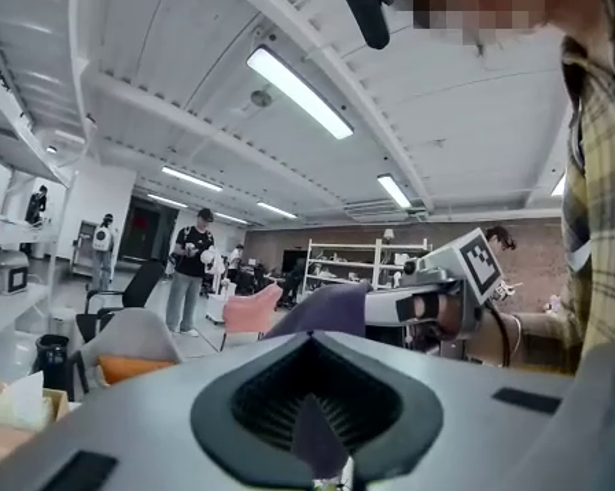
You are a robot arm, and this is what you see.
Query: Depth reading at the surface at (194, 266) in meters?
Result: Approx. 2.44 m
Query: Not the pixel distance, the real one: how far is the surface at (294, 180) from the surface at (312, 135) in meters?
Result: Approx. 1.29 m
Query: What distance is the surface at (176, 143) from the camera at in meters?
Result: Approx. 3.03 m
